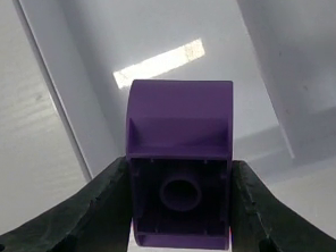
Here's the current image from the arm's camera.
[request] i need the depth for the point at [116, 49]
Give it in millimeters.
[reply] 259
[request] depth from camera for the purple lego near [180, 162]
Give it in millimeters.
[reply] 136
[request] Identify the one closer to the camera: the point at [233, 200] or the point at [180, 8].
[reply] point at [233, 200]
[request] Guess how far the point at [309, 105] is from the lens. Give it in millimeters.
[reply] 233
[request] What's the depth of the point at [124, 41] in this frame (millimeters)?
[reply] 257
